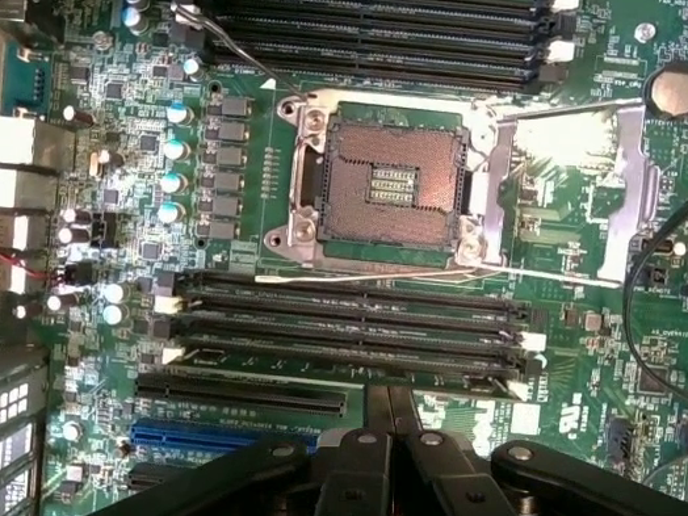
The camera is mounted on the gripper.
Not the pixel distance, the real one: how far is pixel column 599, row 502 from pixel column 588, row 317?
About 14.5 centimetres, straight-line.
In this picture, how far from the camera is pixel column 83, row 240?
Somewhere near 22.1 centimetres.
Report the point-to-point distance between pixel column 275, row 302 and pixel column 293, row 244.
approx 2.6 centimetres
